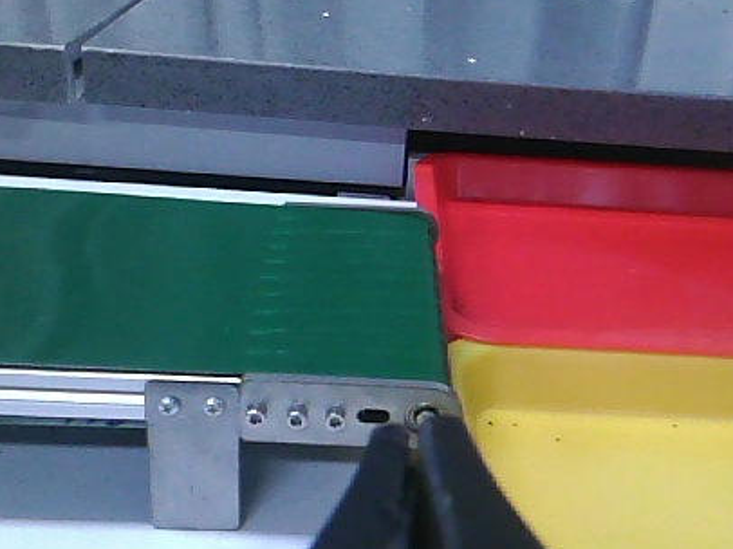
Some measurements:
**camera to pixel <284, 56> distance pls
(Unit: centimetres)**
That's 60.8 cm.

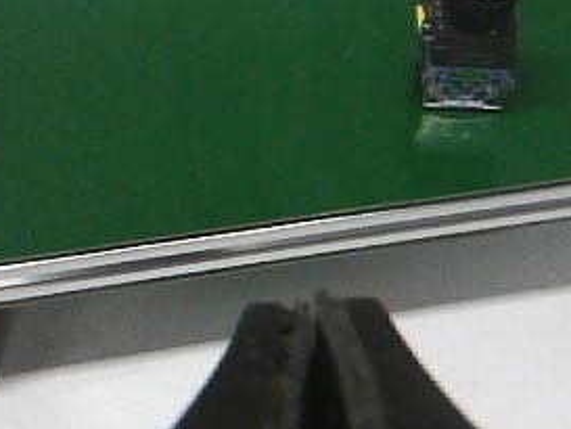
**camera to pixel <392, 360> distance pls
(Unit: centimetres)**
That's 9.9 cm.

